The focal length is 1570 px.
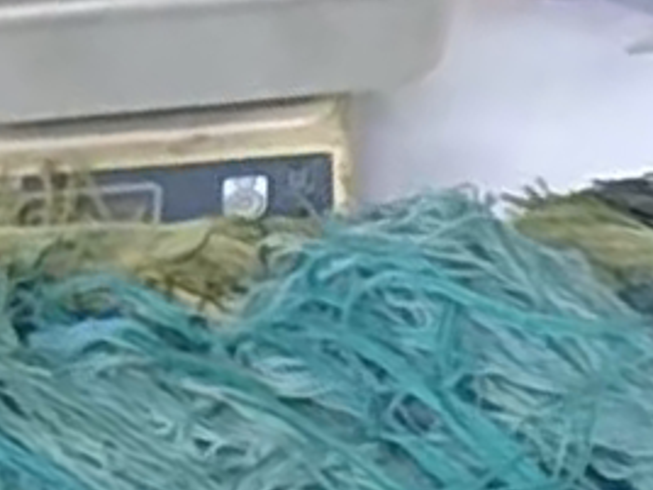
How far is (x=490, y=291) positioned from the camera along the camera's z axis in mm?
508

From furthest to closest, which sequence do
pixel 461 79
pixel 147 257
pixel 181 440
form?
pixel 461 79
pixel 147 257
pixel 181 440

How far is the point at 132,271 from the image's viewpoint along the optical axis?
60.5 cm

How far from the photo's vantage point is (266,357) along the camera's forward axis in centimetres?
51.9

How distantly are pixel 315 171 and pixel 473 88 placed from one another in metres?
0.157

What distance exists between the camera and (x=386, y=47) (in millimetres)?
683

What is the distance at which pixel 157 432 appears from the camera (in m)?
0.494

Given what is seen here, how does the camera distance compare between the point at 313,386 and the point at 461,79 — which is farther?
the point at 461,79

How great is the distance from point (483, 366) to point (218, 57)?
240 mm

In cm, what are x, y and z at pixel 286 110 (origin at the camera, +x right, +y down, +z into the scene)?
(-1.8, -6.1, 71.5)

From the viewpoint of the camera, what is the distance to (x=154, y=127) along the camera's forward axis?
70.8 cm

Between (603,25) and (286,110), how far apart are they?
234 millimetres

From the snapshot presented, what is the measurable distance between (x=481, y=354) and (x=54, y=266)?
0.689 feet

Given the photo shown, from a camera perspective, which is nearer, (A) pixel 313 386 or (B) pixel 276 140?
(A) pixel 313 386

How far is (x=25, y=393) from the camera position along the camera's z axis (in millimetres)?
527

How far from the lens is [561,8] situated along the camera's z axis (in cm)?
87.8

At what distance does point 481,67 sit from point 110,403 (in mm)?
366

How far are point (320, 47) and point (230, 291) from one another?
141 millimetres

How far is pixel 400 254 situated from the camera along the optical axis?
0.522 m

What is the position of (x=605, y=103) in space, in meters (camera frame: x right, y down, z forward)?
(0.145, -0.073, 0.807)

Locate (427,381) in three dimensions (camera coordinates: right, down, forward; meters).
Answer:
(0.031, 0.042, 0.489)

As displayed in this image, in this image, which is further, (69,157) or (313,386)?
(69,157)

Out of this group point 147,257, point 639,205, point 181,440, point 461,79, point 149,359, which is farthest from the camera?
point 461,79
